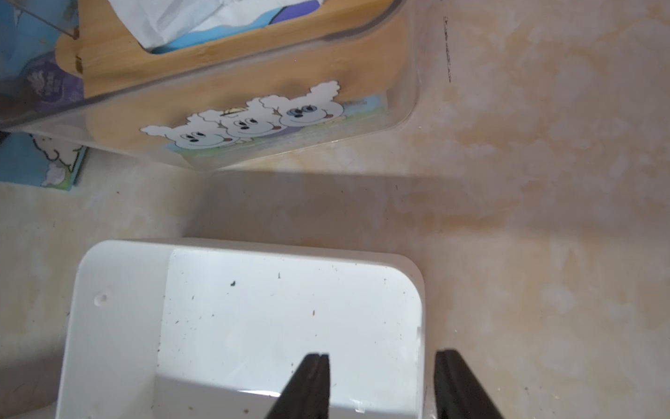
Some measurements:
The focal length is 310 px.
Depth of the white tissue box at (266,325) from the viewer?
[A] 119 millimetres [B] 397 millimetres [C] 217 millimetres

[C] 217 millimetres

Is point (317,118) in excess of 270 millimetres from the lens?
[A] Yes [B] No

[B] No

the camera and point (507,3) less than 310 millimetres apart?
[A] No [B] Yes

[B] Yes

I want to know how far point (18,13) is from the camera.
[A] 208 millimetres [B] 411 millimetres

[A] 208 millimetres

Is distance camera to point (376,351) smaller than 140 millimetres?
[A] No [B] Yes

[A] No

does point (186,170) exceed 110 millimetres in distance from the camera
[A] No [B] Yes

[B] Yes

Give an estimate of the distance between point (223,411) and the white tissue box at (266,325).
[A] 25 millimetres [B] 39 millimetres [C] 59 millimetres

[C] 59 millimetres

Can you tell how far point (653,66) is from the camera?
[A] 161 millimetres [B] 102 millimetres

[A] 161 millimetres

